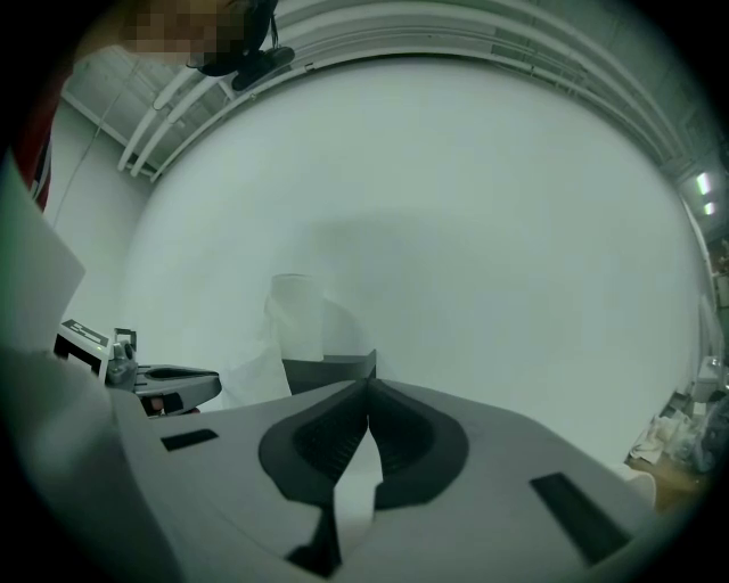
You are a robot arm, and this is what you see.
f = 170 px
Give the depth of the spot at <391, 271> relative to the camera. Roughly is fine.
259mm, roughly.
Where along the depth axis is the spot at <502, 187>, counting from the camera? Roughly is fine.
Maybe 254mm.
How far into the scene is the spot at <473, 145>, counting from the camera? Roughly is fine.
The depth is 283mm.
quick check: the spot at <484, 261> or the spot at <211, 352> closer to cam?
The spot at <484, 261> is in front.
